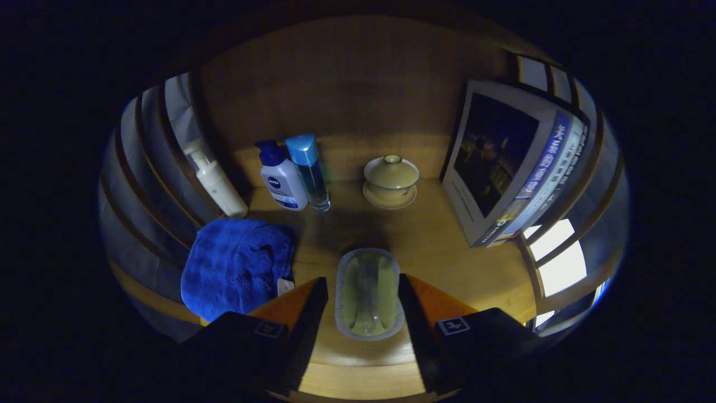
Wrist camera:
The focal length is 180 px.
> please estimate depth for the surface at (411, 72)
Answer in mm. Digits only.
195
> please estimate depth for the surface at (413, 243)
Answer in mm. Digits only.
243
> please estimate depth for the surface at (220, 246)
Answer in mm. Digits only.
165
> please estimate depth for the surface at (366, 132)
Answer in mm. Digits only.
288
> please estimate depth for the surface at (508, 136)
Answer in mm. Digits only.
135
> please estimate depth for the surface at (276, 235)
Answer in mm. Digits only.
207
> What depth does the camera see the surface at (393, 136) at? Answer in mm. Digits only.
293
